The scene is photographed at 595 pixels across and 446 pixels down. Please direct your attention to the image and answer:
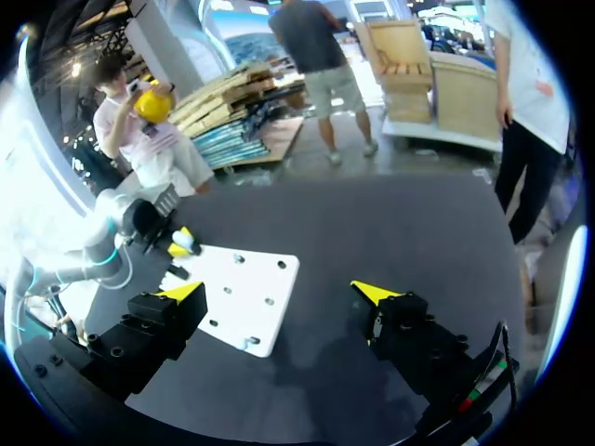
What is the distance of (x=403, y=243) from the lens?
24.2 centimetres

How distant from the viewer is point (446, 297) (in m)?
0.167

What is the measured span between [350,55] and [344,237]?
4720mm

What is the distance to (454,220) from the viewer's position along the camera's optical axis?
8.68 inches

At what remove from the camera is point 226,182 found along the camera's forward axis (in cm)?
202.5

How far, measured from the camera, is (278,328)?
23.4cm

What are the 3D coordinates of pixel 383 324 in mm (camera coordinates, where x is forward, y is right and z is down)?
(66, 40, 45)

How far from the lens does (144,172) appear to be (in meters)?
0.843

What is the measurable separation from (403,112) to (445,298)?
160.3 centimetres

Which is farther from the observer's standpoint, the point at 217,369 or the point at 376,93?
the point at 376,93

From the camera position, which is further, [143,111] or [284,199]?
[143,111]

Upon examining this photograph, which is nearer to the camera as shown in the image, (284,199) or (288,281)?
(288,281)

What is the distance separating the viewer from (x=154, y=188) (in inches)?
24.61

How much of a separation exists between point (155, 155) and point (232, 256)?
2.856 ft

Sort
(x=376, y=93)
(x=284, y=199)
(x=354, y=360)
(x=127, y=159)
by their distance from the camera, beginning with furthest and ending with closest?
(x=376, y=93), (x=127, y=159), (x=284, y=199), (x=354, y=360)

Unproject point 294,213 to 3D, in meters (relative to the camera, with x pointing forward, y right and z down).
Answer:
(0.370, 0.015, -0.007)

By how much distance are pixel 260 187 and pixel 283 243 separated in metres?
0.189

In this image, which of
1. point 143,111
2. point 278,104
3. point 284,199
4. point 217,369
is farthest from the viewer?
point 278,104

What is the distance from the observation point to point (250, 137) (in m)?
1.927

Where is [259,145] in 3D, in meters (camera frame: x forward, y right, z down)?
(1.855, -0.262, -0.710)

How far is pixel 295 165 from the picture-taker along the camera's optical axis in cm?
177.1

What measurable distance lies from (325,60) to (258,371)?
59.26 inches

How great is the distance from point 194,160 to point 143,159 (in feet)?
1.050
